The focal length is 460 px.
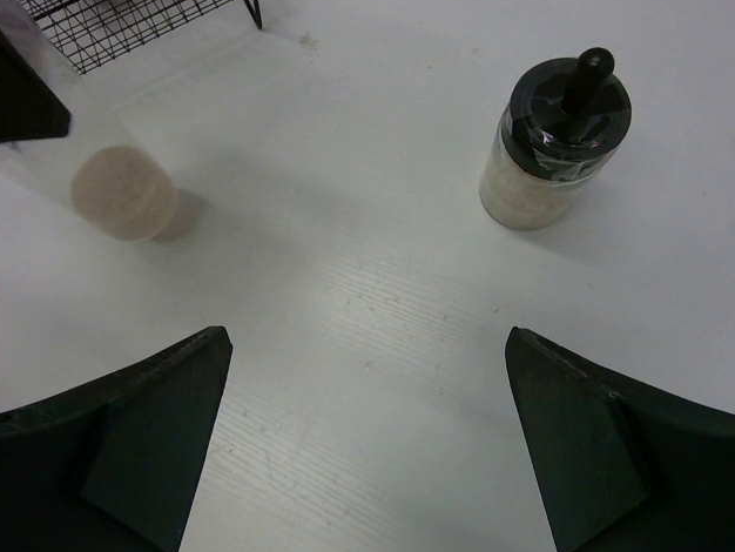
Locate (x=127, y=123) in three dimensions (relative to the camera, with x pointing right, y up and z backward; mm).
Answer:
(-204, 129, -388)

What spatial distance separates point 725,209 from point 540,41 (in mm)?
185

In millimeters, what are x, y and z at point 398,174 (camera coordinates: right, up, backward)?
(24, 77, -353)

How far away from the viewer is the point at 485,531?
0.965 feet

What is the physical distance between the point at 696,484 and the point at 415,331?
0.265m

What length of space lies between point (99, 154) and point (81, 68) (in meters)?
0.205

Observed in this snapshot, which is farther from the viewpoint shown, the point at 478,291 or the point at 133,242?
the point at 133,242

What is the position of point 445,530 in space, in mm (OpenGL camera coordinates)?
(50, -163, -297)

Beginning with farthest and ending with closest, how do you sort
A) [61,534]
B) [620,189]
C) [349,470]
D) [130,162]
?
1. [620,189]
2. [349,470]
3. [130,162]
4. [61,534]

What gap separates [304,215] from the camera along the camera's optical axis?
1.159 ft

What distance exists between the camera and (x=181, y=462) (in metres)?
0.113

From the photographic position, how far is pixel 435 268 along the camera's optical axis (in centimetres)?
33.4

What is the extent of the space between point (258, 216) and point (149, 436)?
274 mm

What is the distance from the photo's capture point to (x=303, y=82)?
0.379 m

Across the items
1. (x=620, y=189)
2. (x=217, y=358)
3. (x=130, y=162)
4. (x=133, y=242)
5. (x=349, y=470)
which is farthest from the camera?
(x=133, y=242)

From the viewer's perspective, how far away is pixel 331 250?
345mm

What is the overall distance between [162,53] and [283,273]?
0.233 m

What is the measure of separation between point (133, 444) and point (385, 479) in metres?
0.246

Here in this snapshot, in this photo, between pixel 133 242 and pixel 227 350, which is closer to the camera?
pixel 227 350

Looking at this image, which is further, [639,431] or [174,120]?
[174,120]

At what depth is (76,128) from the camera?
23.6 cm

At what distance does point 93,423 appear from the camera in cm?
7.8

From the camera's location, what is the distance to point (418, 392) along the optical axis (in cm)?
31.7
